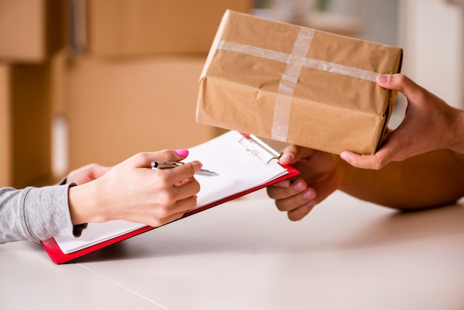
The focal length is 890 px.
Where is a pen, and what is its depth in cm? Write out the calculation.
Location: (176, 165)
Edge pixels: (150, 163), (218, 174)
Size in pixels = sqrt((218 - 150)^2 + (174 - 163)^2) = 69 px
Physical size: about 8.0 cm
Depth = focal length * physical size / size in pixels = 890 * 8.0 / 69 = 103.2 cm
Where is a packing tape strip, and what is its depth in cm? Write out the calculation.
Location: (293, 74)
Edge pixels: (217, 47), (374, 77)
Size in pixels = sqrt((374 - 217)^2 + (77 - 47)^2) = 160 px
Physical size: about 19.5 cm
Depth = focal length * physical size / size in pixels = 890 * 19.5 / 160 = 108.5 cm
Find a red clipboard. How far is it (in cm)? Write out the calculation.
Location: (91, 248)
Edge pixels: (51, 257), (298, 173)
Size in pixels = sqrt((298 - 51)^2 + (257 - 173)^2) = 261 px
Physical size: about 31.2 cm
Depth = focal length * physical size / size in pixels = 890 * 31.2 / 261 = 106.4 cm
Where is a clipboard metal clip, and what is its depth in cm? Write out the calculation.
Location: (258, 148)
Edge pixels: (241, 138), (278, 159)
Size in pixels = sqrt((278 - 241)^2 + (159 - 138)^2) = 43 px
Physical size: about 5.7 cm
Depth = focal length * physical size / size in pixels = 890 * 5.7 / 43 = 118.0 cm
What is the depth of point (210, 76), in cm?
107.0
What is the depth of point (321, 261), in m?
1.080
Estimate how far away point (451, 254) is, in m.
1.107
